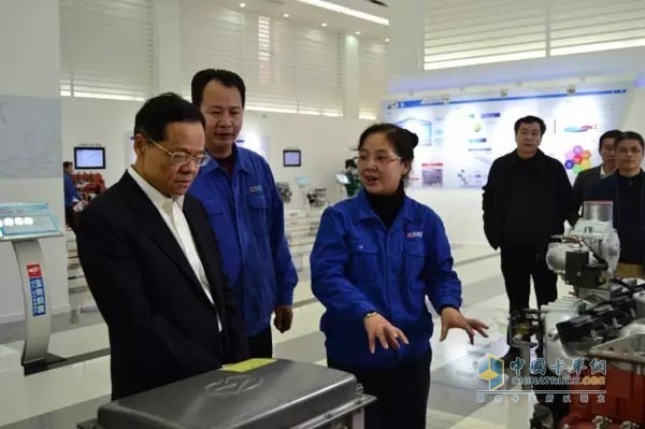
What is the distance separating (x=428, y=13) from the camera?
8898mm

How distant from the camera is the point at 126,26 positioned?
1056 cm

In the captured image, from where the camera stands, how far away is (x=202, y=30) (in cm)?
1193

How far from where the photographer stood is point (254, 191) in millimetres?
2320

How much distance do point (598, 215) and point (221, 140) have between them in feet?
4.94

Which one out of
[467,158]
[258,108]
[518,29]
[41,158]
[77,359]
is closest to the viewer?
[77,359]

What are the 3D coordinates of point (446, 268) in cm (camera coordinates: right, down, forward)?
(41, 18, 204)

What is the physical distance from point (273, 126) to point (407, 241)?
11.0 metres

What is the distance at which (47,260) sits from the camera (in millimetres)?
5938

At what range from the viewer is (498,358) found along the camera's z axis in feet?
14.3

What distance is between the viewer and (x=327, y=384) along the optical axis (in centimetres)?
120

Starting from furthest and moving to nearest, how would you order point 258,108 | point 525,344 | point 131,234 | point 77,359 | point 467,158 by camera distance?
point 258,108 > point 467,158 > point 77,359 > point 525,344 > point 131,234

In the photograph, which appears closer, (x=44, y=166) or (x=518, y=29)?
(x=44, y=166)

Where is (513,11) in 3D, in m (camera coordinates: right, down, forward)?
(2.53, -2.70, 8.28)

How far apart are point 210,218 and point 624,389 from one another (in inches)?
54.3

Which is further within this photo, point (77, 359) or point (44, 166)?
point (44, 166)

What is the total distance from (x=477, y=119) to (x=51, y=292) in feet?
21.2

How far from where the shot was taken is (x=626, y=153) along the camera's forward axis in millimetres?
3688

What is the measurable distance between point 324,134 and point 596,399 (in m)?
12.5

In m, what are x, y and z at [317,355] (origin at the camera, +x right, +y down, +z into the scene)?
(-0.04, 1.05, 4.67)

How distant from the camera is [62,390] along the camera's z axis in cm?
402

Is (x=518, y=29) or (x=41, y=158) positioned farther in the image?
(x=518, y=29)

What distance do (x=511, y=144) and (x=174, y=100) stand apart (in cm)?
833
